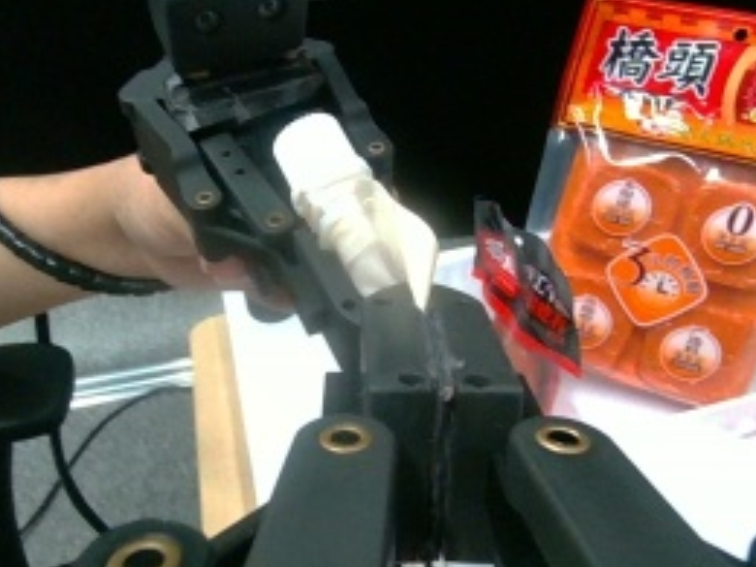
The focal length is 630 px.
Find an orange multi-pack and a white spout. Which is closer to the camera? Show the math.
Orange multi-pack: at (699, 210), depth ≈ 39.3 cm
White spout: at (350, 210), depth ≈ 14.1 cm
Depths: 14.1 < 39.3
Answer: white spout
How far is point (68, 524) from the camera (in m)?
1.19
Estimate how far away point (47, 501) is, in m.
1.18
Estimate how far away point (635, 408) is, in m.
0.44
